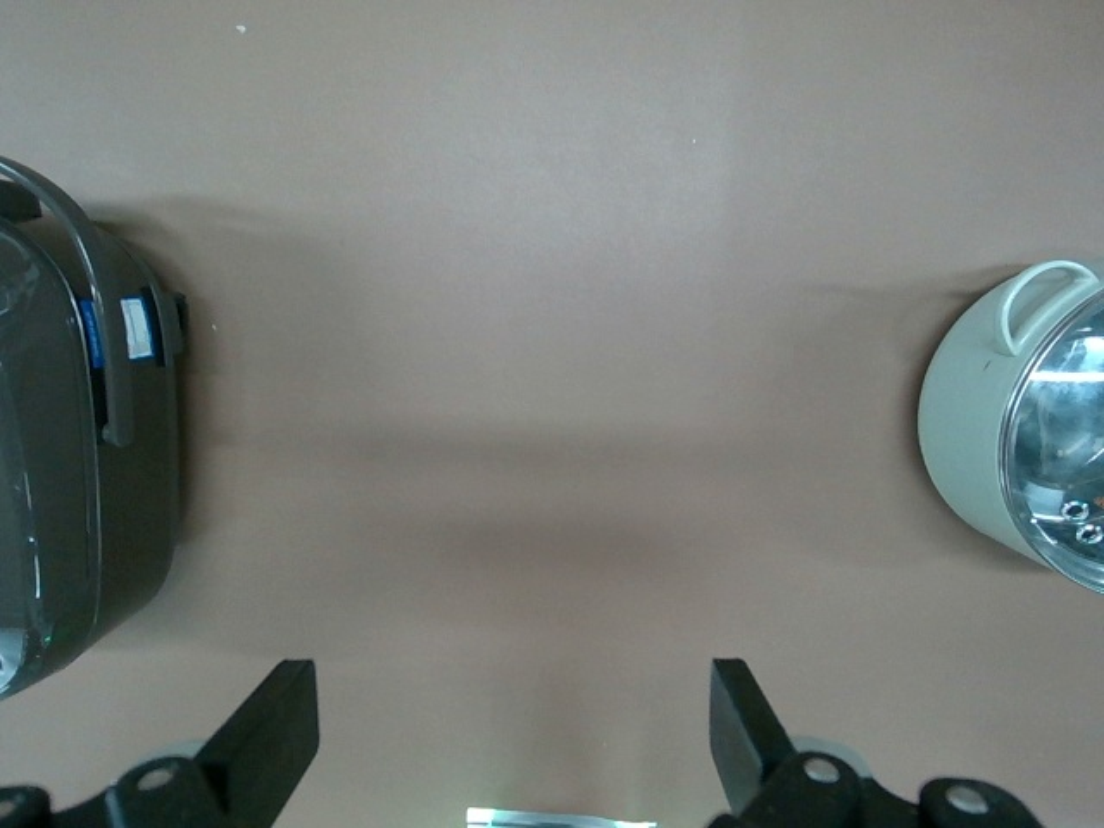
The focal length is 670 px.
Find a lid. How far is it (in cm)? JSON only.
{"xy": [47, 461], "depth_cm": 42.1}
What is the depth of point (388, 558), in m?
0.61
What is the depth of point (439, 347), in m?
0.58
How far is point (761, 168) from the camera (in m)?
0.55
